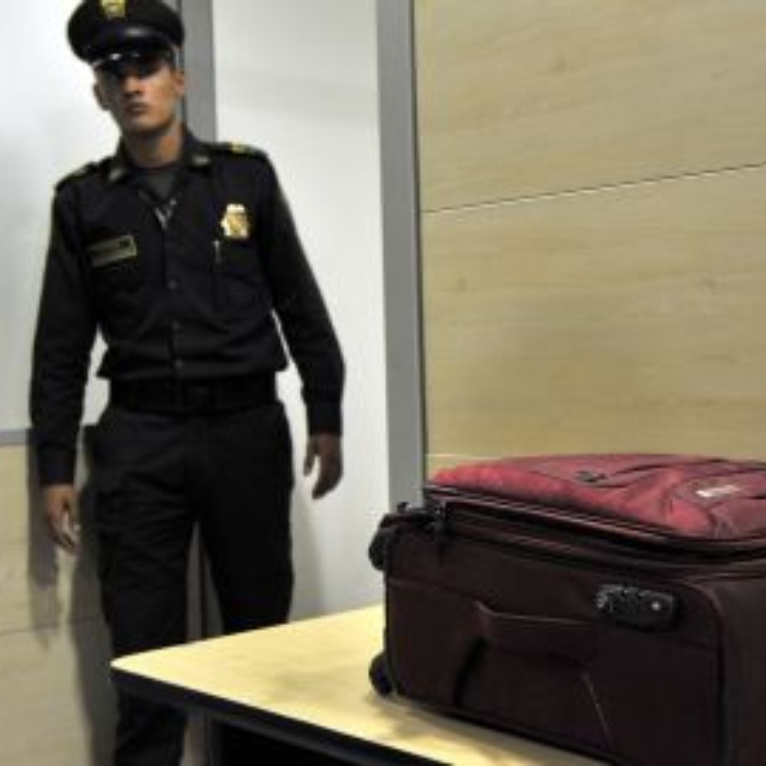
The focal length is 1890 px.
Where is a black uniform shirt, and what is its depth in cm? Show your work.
Location: (174, 290)
Opposite edges: (38, 333), (302, 251)
Apparent size = sqrt((302 - 38)**2 + (333 - 251)**2) = 276 px
True size ~ 48.0 cm
Distance = focal length * true size / apparent size = 1890 * 48.0 / 276 = 328.7 cm
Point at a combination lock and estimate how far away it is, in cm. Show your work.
Location: (636, 605)
Opposite edges: (597, 597), (676, 614)
Apparent size = sqrt((676 - 597)**2 + (614 - 597)**2) = 81 px
True size ~ 7.3 cm
Distance = focal length * true size / apparent size = 1890 * 7.3 / 81 = 170.3 cm
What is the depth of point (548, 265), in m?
2.374
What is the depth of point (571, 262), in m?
2.348
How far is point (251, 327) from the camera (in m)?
3.292
